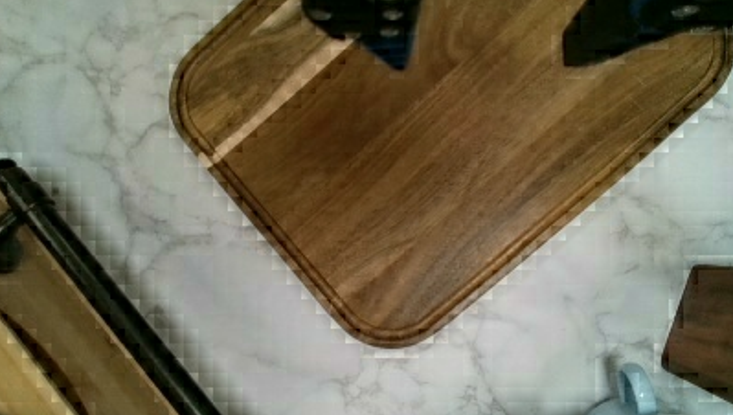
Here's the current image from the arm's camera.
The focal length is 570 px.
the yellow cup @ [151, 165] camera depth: No yellow cup in this image.
distance camera to the handle @ [98, 294]: 15.7 inches.
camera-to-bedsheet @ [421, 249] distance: No bedsheet in view.
